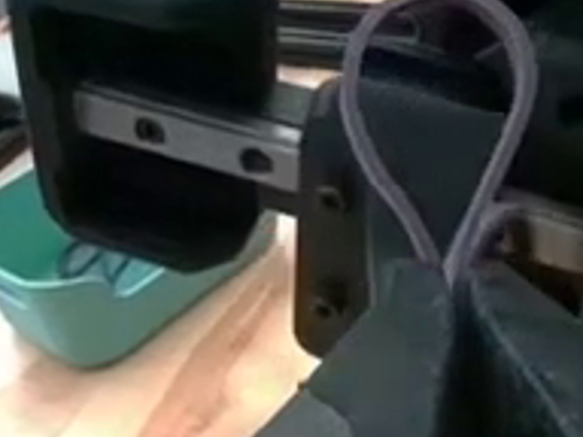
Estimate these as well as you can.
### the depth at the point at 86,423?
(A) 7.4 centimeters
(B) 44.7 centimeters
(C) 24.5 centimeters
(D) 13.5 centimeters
B

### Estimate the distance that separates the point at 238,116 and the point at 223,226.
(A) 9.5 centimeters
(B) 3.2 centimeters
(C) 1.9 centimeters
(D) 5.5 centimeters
B

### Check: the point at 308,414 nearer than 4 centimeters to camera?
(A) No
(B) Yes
A

